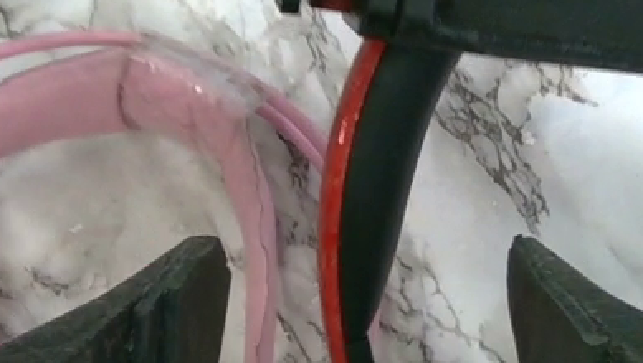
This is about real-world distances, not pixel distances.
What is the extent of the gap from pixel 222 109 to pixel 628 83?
162 mm

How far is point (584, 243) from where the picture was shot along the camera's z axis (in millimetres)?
266

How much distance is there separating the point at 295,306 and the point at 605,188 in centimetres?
12.7

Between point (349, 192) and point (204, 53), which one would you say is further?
point (204, 53)

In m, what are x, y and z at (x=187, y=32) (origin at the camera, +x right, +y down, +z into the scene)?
(-0.053, -0.060, 0.291)

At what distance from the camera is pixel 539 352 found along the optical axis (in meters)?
0.114

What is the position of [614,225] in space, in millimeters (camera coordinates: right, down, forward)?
(113, 17, 267)

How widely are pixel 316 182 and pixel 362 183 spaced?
155mm

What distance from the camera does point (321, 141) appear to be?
0.266 m

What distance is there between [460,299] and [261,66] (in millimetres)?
119

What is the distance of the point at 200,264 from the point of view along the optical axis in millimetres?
132

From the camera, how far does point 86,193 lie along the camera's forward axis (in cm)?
27.9

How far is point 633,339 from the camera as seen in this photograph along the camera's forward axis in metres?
0.086

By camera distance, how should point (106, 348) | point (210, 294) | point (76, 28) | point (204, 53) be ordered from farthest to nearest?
point (76, 28) → point (204, 53) → point (210, 294) → point (106, 348)

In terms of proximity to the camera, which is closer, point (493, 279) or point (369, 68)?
point (369, 68)

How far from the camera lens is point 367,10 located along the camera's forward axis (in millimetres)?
101

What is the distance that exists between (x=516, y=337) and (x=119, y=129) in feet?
0.591

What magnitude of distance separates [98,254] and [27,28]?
0.097 meters

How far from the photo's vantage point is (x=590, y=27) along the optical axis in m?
0.117

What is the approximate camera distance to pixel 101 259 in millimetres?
274

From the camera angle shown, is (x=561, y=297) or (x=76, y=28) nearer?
(x=561, y=297)

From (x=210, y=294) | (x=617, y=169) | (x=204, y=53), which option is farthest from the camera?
(x=617, y=169)

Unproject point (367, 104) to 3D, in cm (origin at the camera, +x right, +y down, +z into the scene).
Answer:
(0.8, -1.2, 11.6)
